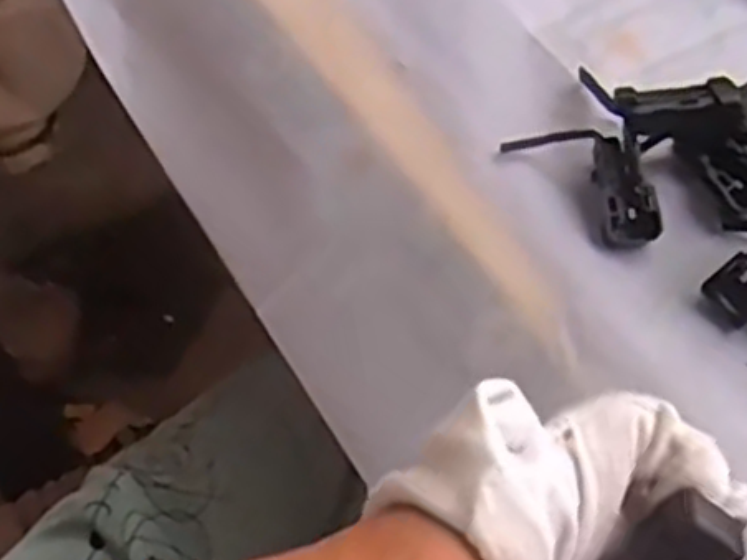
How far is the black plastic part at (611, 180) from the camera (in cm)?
39.0
